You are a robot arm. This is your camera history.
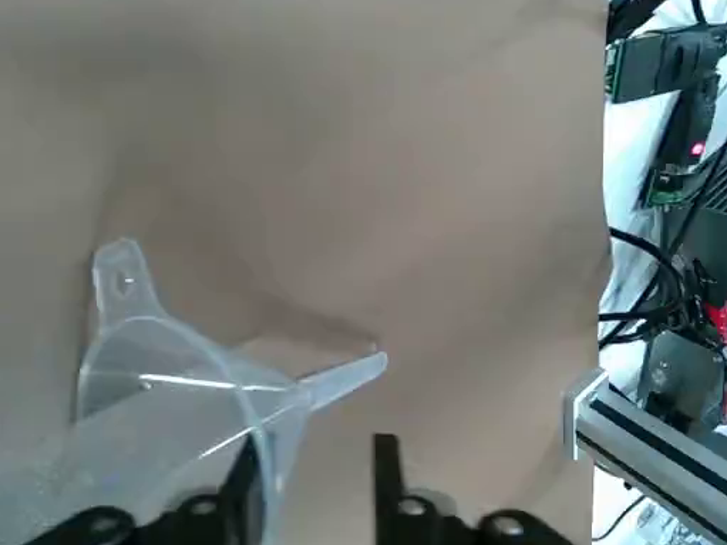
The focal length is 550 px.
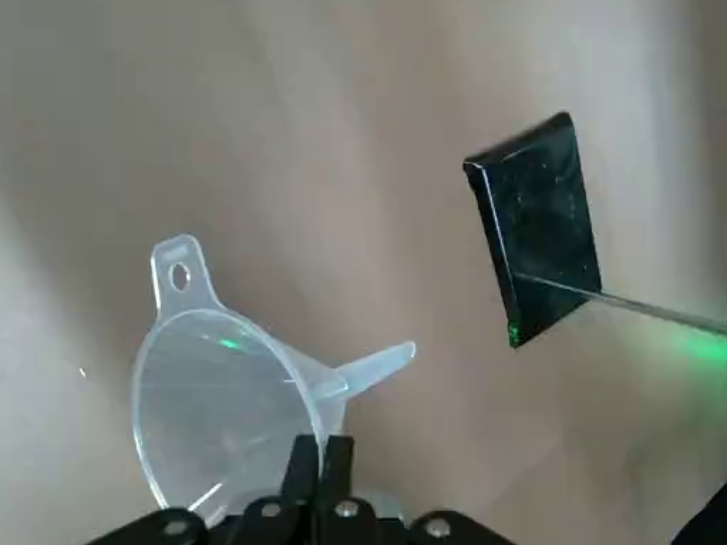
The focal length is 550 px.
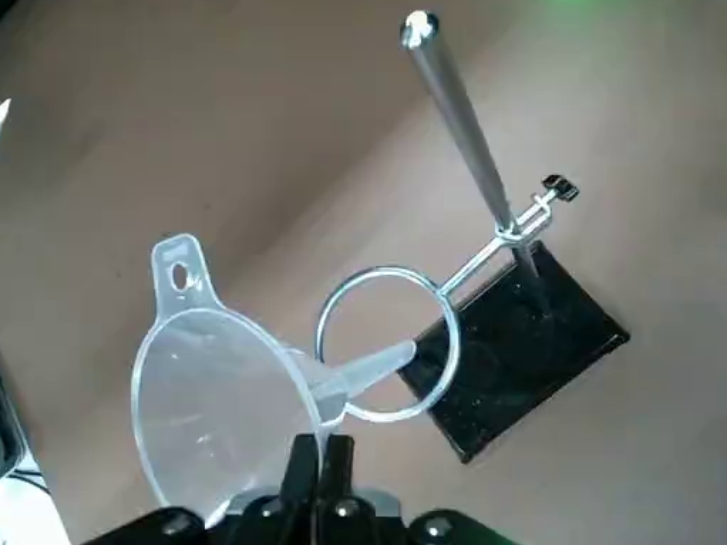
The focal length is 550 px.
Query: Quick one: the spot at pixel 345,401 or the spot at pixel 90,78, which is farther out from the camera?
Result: spot at pixel 90,78
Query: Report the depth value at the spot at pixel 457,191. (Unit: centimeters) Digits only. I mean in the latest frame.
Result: 64.0
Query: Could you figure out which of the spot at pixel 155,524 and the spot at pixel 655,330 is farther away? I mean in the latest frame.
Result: spot at pixel 655,330
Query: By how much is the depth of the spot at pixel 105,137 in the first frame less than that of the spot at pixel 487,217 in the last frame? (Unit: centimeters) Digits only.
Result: 46.1
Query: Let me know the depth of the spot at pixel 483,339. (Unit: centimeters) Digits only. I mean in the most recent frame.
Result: 57.8
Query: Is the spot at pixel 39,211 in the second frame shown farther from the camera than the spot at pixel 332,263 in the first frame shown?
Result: Yes.
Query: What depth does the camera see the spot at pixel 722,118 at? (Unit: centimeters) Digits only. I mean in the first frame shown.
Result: 39.2
